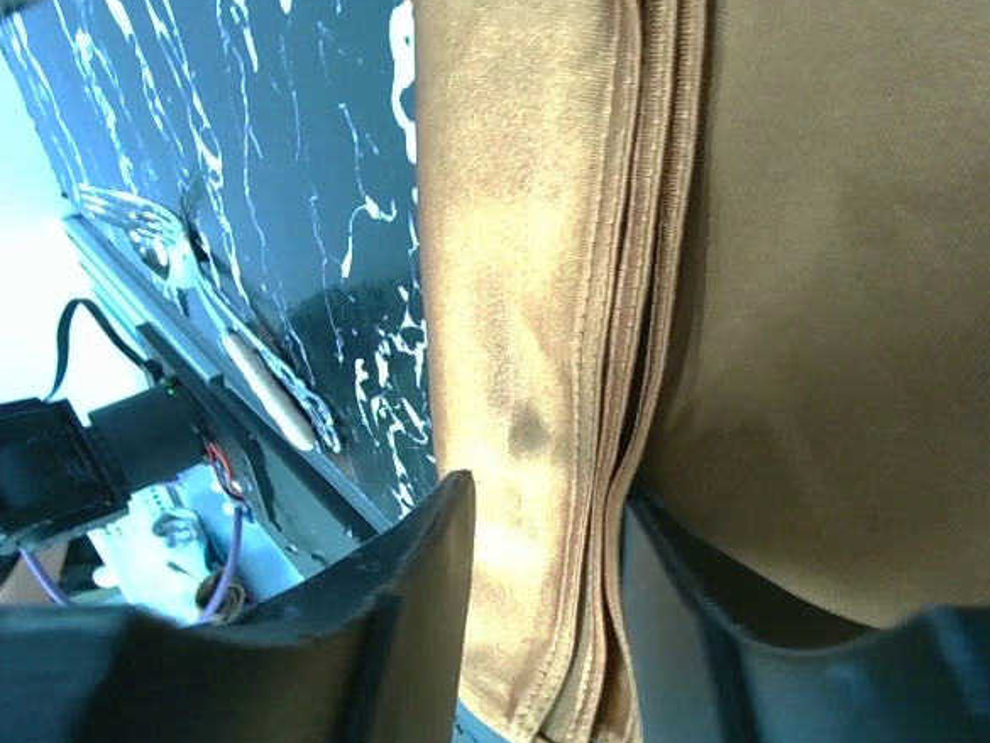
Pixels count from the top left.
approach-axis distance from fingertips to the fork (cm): 21.3
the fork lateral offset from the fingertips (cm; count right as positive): -20.4
